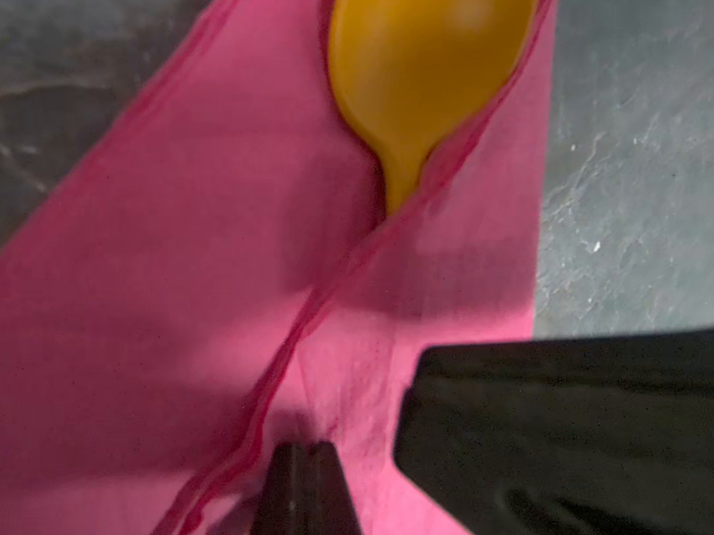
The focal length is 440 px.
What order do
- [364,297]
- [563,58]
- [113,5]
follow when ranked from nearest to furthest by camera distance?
1. [113,5]
2. [364,297]
3. [563,58]

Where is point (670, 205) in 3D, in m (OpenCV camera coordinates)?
(0.145, -0.029, 0.224)

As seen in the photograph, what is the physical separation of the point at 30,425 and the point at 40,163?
36 millimetres

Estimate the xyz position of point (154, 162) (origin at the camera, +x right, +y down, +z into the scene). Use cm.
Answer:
(-3.1, -1.5, 6.3)

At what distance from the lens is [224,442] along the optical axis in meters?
0.084

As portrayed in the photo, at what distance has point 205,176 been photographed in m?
0.069

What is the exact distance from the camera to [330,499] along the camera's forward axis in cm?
7.9

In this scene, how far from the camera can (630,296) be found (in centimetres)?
21.8

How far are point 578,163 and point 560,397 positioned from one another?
12.0 cm

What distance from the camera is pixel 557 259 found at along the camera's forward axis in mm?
163

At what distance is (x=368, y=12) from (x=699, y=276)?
0.951 ft

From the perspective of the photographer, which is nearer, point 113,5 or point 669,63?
point 113,5

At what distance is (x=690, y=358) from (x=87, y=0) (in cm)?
8.7

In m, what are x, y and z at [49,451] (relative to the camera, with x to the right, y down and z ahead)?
(-0.047, 0.026, 0.064)

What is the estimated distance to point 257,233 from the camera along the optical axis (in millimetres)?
77

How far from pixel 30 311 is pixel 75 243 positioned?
0.035ft

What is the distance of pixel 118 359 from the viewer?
0.221ft

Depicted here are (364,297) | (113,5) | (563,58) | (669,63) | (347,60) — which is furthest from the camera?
(669,63)

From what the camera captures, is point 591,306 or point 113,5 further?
point 591,306

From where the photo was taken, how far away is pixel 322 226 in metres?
0.086

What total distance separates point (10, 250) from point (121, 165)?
18mm

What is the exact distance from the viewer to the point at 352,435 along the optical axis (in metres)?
0.103

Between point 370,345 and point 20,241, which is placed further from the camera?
point 370,345
